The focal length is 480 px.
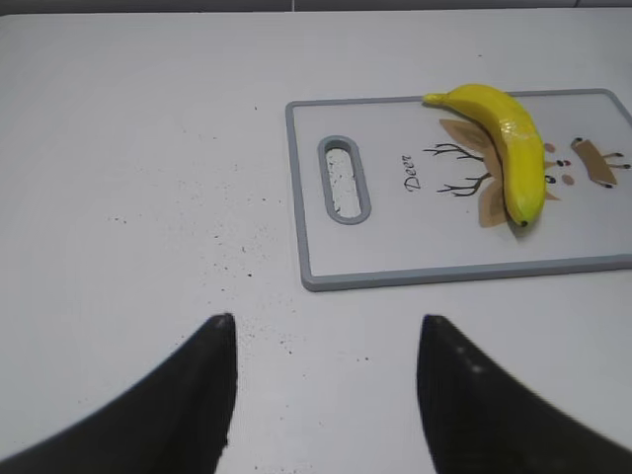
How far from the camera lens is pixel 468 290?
0.390 m

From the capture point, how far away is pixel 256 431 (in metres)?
0.321

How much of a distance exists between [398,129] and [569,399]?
0.287 metres

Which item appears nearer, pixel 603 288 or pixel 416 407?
pixel 416 407

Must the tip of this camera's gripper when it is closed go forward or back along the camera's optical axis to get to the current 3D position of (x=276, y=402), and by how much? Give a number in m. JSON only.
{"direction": "forward", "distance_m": 0.213}

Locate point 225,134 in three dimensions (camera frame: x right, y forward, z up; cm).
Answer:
(-9.5, 49.5, 8.9)

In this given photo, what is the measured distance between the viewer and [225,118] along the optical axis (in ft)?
1.671

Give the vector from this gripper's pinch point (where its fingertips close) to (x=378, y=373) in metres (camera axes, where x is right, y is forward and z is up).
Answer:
(0.041, 0.226, -0.075)

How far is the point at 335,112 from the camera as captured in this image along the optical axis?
51.8 centimetres

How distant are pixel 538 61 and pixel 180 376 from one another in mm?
621

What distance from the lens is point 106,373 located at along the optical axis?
0.342 m

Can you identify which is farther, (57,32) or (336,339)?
(57,32)

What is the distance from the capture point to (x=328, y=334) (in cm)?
36.4

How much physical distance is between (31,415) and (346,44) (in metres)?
0.497

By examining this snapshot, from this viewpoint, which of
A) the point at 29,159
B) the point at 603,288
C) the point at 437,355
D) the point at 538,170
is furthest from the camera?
the point at 29,159

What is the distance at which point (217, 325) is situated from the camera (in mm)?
110

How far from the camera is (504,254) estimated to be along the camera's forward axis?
40.5 centimetres

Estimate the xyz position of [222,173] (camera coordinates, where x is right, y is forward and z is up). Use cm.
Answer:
(-9.1, 46.2, 4.7)

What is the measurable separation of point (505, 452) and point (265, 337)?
0.304 meters

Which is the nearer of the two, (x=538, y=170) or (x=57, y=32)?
(x=538, y=170)

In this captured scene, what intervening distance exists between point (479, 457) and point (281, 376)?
27.8cm

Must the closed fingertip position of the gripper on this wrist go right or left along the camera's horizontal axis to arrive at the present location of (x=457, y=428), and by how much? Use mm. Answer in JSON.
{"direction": "right", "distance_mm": 24}

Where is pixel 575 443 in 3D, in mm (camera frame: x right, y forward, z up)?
(36, 68, -31)

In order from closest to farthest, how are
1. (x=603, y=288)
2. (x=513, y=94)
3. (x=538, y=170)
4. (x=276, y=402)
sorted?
(x=276, y=402)
(x=603, y=288)
(x=538, y=170)
(x=513, y=94)

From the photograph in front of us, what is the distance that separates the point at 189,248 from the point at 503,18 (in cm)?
51.9

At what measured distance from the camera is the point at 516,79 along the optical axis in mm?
566

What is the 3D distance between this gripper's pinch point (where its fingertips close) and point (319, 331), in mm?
250
